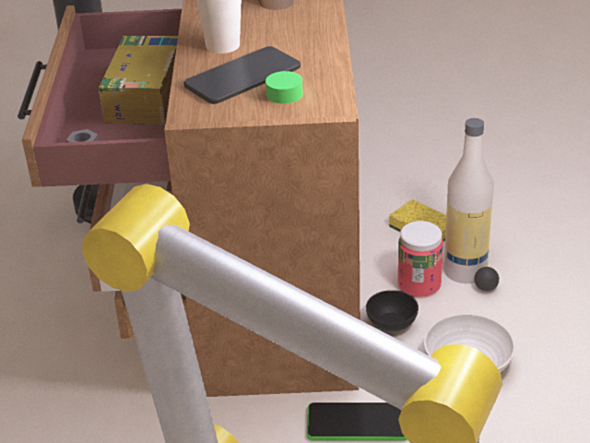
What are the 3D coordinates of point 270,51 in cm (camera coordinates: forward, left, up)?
(159.5, 3.5, 24.4)

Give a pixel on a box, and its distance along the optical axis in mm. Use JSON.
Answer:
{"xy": [139, 80], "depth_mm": 1619}

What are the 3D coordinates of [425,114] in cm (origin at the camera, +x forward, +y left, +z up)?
(238.9, -28.0, 22.8)

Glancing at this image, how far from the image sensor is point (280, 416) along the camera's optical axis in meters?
1.691

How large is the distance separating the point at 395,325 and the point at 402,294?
0.080 meters

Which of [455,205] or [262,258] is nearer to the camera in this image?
[262,258]

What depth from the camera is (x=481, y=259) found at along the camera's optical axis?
1.904 metres

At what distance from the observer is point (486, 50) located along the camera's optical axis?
102.91 inches

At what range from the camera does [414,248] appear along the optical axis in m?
1.842

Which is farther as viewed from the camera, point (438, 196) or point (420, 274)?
point (438, 196)

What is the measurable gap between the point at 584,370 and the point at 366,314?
0.366 meters

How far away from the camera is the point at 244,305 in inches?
46.83

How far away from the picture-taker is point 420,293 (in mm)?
1892

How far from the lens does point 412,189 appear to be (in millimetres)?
2164

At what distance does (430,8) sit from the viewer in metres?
2.805

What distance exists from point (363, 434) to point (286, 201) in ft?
1.251

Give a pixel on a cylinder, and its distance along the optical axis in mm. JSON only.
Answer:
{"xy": [284, 87], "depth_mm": 1480}

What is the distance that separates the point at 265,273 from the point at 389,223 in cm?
87.8

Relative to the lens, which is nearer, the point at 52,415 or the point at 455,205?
the point at 52,415
